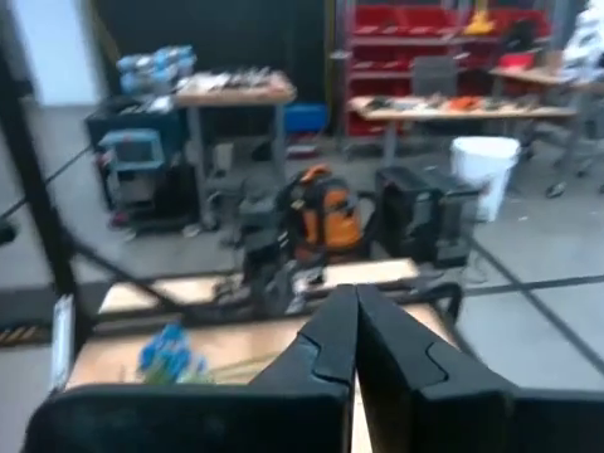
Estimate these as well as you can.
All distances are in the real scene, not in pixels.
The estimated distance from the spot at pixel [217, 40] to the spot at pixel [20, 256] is 9.2 ft.
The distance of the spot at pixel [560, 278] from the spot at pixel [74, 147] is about 15.6 ft.
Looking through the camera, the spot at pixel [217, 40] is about 14.0 ft away.
